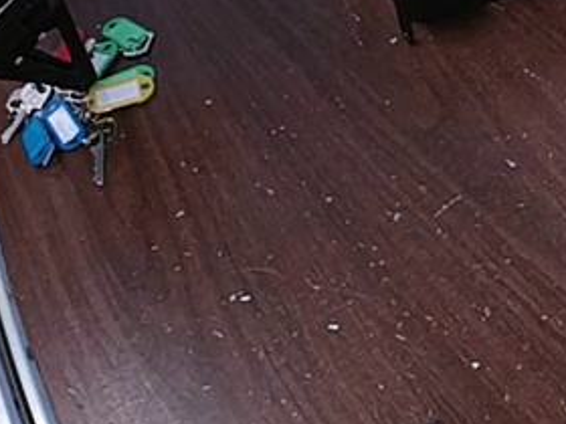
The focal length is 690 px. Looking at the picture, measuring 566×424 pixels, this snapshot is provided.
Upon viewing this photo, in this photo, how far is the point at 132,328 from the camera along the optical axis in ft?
1.208

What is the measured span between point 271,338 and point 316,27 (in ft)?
0.717

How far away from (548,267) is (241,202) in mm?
173

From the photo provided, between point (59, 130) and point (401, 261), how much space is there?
0.818 feet

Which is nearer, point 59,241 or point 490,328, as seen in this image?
point 490,328

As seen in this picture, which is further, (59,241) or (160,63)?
(160,63)

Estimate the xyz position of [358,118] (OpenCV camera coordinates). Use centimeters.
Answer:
(4.5, -5.6, 40.3)

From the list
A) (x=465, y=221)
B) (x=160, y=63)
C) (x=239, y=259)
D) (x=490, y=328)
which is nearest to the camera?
(x=490, y=328)

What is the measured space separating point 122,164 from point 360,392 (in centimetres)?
21.1

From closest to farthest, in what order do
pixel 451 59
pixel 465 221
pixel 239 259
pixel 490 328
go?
pixel 490 328 → pixel 465 221 → pixel 239 259 → pixel 451 59

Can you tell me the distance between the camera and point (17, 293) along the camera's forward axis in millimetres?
401

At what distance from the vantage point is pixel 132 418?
0.341 metres

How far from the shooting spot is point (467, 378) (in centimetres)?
30.8

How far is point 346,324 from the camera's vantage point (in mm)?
339

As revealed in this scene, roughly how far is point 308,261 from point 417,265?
0.058 meters

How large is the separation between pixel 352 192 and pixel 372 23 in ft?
0.439

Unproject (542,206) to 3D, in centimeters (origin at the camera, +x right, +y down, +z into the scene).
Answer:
(13.5, -0.1, 34.1)

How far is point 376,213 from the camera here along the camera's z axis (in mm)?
366

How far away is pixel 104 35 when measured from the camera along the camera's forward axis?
1.639 feet

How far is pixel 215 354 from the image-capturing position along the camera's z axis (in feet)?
1.144

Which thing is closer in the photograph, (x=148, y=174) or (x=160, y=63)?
(x=148, y=174)

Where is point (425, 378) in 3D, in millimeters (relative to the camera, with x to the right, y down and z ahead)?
(65, 79, 313)

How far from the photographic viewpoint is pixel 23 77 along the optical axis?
416 mm
